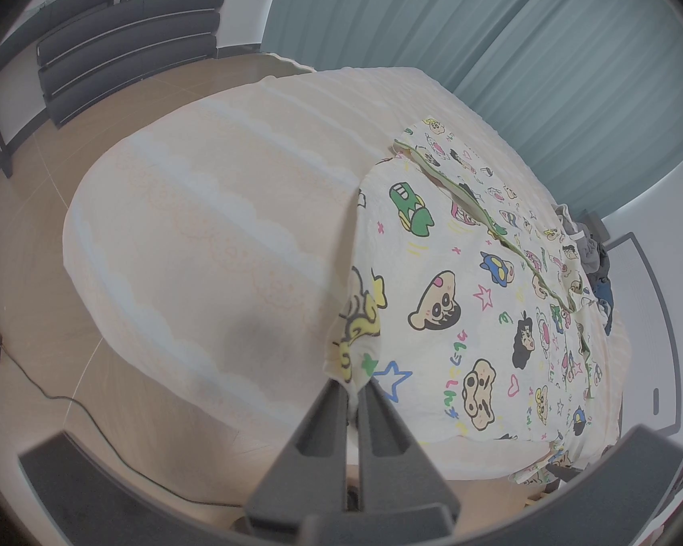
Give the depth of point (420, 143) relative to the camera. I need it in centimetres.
22.0 cm
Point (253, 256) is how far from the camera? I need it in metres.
0.100 m
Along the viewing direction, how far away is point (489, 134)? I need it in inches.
24.3 in
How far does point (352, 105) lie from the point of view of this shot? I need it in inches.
9.1 in
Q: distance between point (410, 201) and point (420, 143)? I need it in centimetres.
13.1 cm
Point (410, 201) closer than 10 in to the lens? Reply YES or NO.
YES
